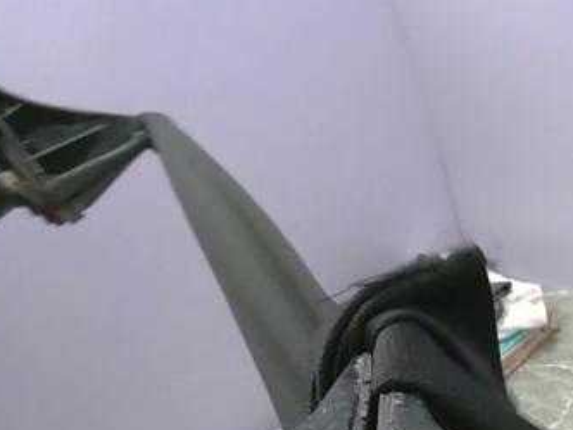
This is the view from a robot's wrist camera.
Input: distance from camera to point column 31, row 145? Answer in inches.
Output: 18.8
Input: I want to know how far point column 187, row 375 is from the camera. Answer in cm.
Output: 98.5
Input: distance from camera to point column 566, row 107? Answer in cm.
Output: 88.8
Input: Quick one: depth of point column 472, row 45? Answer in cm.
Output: 98.5
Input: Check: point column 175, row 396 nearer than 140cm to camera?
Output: yes
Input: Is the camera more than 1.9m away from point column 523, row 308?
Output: no
